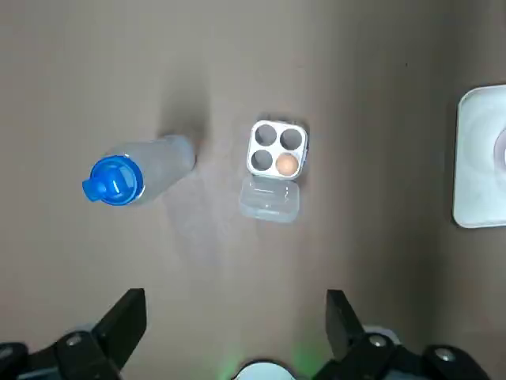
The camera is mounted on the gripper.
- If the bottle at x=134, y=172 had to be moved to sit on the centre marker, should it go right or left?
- Right
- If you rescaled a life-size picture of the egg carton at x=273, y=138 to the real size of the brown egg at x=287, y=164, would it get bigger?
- No
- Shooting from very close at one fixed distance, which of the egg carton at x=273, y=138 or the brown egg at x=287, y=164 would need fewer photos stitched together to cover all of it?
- The brown egg
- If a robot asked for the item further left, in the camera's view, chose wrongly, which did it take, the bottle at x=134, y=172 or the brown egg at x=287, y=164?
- The brown egg
